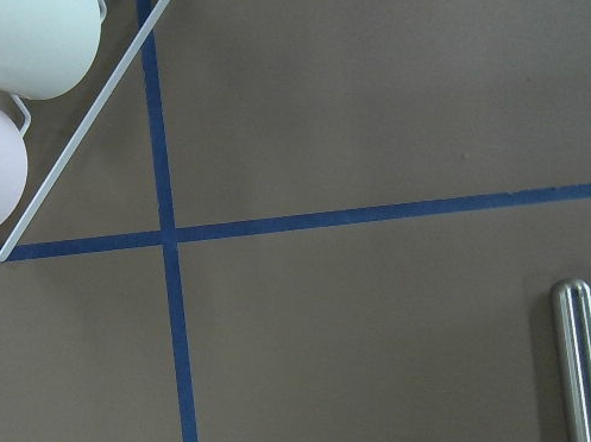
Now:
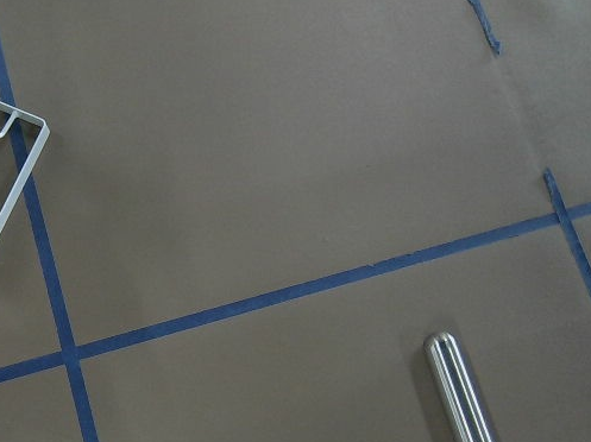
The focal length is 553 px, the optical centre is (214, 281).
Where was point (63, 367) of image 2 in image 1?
[160, 248]
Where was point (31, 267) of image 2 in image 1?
[140, 135]
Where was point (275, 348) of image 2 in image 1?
[387, 266]
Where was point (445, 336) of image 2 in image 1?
[579, 285]
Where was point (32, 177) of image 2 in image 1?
[153, 33]
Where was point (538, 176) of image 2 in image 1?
out of view
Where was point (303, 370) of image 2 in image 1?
[413, 294]
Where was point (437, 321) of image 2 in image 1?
[572, 267]
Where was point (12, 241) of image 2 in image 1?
[123, 103]
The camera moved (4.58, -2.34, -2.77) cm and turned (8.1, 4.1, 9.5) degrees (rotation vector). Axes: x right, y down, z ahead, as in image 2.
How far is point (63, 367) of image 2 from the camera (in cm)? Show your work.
Same point in image 1: (160, 248)
Lens distortion: small
With the camera's turn undone = (160, 248) rotated by (-8.1, -4.1, -9.5) degrees = (121, 339)
Shift in x = 121 − 63 = 58 px
Pixels from centre = 121 − 214 = -93 px
Depth = (focal length × move right − pixels from centre × move ahead) / shift = (553 × 4.58 − (-93) × (-2.77)) / 58 = (2532.74 − 257.61) / 58 = 2275.13 / 58 = 39.2 cm
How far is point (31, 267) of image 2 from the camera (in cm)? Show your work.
Same point in image 1: (140, 135)
Lens distortion: small
With the camera's turn undone = (140, 135) rotated by (-8.1, -4.1, -9.5) degrees = (85, 232)
Shift in x = 85 − 31 = 54 px
Pixels from centre = 85 − 214 = -129 px
Depth = (focal length × move right − pixels from centre × move ahead) / shift = (553 × 4.58 − (-129) × (-2.77)) / 54 = (2532.74 − 357.33) / 54 = 2175.41 / 54 = 40.3 cm
